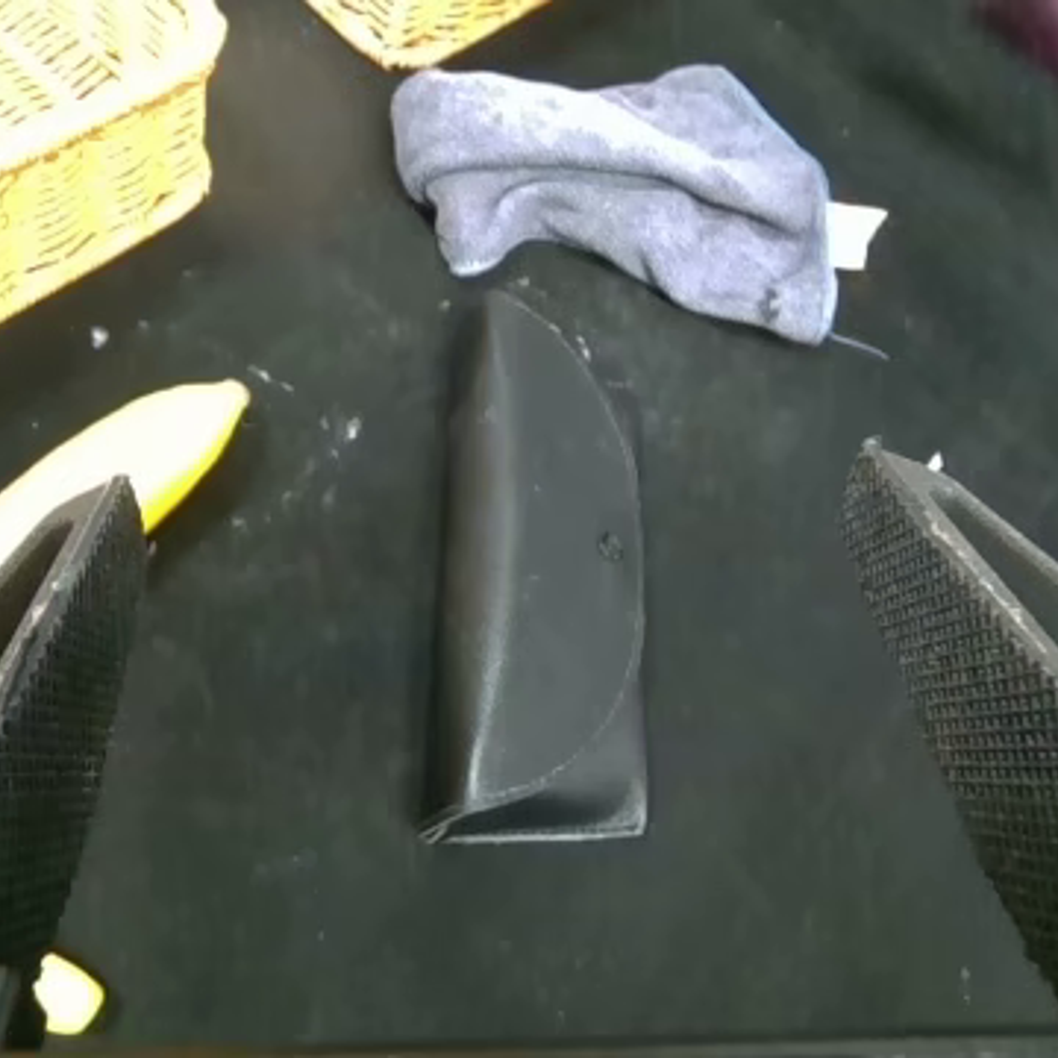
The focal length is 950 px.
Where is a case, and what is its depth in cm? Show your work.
Position in the image: (530, 589)
Endpoints: (533, 839), (569, 346)
Apparent size = sqrt((569 - 533)^2 + (839 - 346)^2) = 494 px
Physical size ≈ 15.9 cm
Depth = focal length * physical size / apparent size = 950 * 15.9 / 494 = 30.6 cm
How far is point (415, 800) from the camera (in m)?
0.281
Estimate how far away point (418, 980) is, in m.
0.260
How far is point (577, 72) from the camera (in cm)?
43.1
